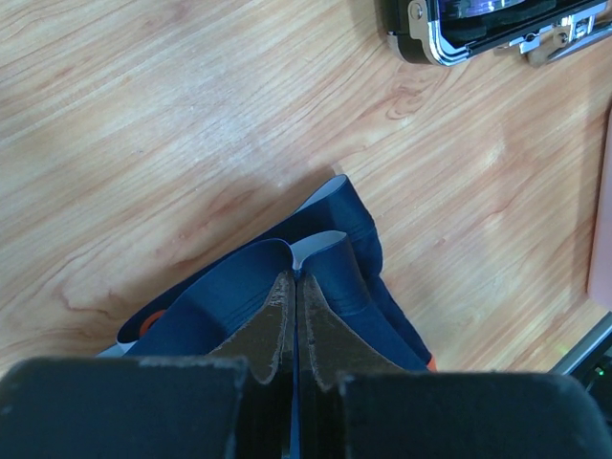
Please report the distance between the lens and point column 2, row 207. -> 13.9 cm.
quick q: point column 411, row 268 farther from cam than point column 44, row 231? (yes/no) -> yes
how far past point column 550, row 182 is point column 579, row 236, depth-wise -> 5.5 cm.
Find the depth of point column 18, row 343. -> Somewhere near 15.7 cm.
Can you estimate how far point column 2, row 207 is from point column 579, row 236? -> I'd say 40.9 cm.
How far is point column 272, row 60 from me, looking through this camera? -> It's 16.9 cm away.
